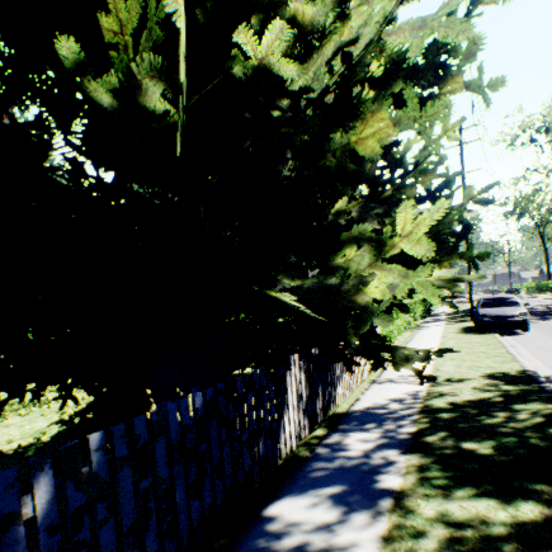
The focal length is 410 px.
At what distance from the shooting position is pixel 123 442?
2.58 m

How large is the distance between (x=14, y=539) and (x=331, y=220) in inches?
155

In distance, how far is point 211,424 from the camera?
11.7 ft

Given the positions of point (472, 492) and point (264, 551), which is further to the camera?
point (472, 492)

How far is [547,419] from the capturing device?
5688mm

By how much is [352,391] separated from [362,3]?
7148 mm

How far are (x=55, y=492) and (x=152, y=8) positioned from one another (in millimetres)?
2869

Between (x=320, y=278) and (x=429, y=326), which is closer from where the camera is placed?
(x=320, y=278)

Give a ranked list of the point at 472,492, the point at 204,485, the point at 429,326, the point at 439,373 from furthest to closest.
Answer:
the point at 429,326 > the point at 439,373 > the point at 472,492 > the point at 204,485

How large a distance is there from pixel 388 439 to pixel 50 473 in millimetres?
4395

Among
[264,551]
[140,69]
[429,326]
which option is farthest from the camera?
[429,326]

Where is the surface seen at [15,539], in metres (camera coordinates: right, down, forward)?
(-1.32, 1.34, 1.83)

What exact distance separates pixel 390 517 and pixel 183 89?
3667mm

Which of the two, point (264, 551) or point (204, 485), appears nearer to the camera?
point (264, 551)

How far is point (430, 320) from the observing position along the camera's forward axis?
28.9m

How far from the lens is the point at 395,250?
3.29 meters

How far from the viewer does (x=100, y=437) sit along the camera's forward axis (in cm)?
241

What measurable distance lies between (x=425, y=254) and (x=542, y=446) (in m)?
3.39

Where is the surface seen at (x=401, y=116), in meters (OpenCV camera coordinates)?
(0.81, -1.02, 2.88)

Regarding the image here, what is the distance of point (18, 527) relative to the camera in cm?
185

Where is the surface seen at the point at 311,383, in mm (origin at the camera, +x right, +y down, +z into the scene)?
(544, 1721, 6221)

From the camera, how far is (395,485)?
3.94 m

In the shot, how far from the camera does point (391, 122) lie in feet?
9.56
